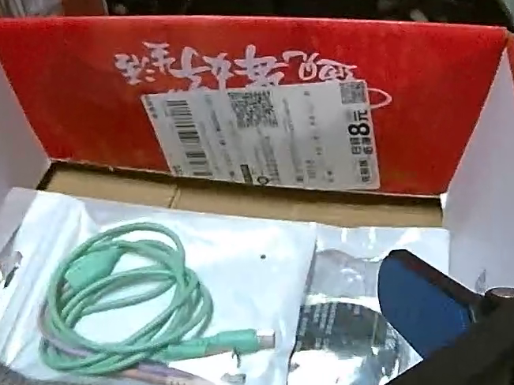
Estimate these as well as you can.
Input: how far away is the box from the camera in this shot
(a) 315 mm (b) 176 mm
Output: a
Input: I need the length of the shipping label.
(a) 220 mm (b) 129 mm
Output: b
